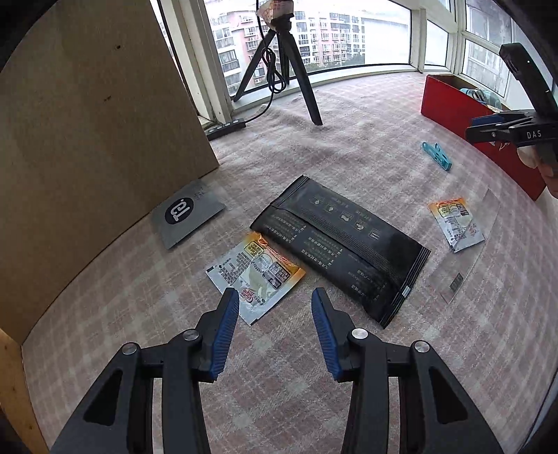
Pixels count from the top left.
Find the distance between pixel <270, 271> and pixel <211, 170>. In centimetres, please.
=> Approx. 16.4 cm
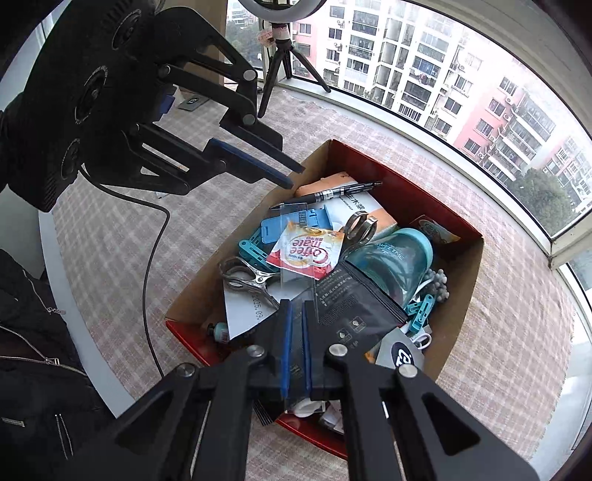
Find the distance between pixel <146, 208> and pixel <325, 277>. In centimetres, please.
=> Approx. 34.5 cm
